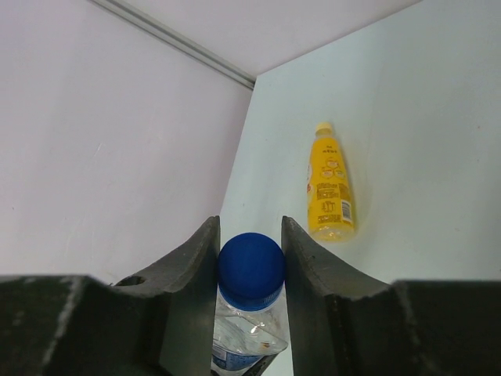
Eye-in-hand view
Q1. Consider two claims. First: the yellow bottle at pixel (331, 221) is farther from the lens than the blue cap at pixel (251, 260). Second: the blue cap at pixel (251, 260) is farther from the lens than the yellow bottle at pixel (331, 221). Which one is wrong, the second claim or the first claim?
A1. the second claim

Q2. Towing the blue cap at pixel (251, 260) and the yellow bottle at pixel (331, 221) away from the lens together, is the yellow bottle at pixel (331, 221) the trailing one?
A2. no

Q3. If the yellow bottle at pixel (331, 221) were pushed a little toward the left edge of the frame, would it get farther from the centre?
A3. no

